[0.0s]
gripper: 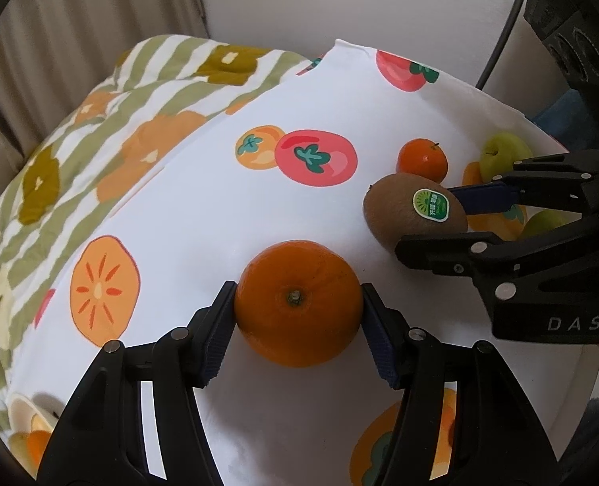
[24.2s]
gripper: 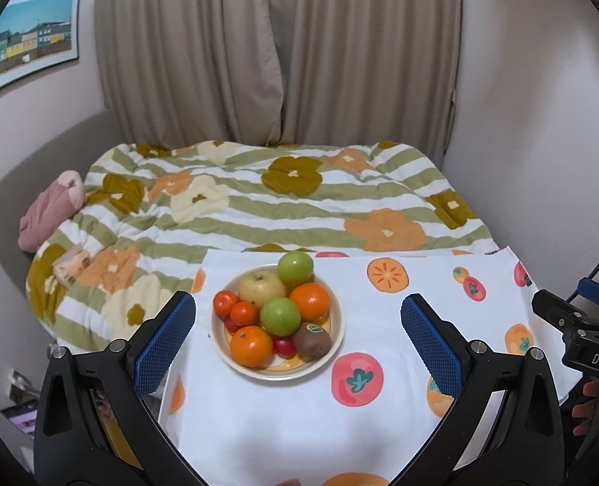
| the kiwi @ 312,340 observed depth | 29.6 centimetres. |
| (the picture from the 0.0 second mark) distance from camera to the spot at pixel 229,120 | 20.0 centimetres. |
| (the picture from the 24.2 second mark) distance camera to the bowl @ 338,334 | 32.4 centimetres. |
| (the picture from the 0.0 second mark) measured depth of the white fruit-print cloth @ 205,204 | 16.2 centimetres. |
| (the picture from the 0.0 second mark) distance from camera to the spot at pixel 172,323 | 13.0 centimetres. |
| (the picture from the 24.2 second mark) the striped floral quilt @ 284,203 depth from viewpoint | 90.9 centimetres. |
